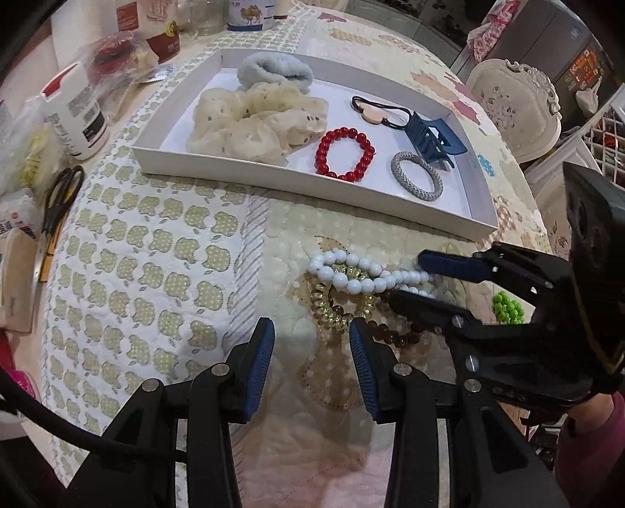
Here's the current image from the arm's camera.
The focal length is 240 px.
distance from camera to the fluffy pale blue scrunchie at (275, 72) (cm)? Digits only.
18.9

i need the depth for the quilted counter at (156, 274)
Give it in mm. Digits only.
141

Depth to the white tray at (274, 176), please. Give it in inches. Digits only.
6.2

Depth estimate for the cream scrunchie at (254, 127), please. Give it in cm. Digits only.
15.7

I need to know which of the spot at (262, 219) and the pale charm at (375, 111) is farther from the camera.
pale charm at (375, 111)

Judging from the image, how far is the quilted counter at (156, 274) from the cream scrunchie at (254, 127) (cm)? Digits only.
12.8

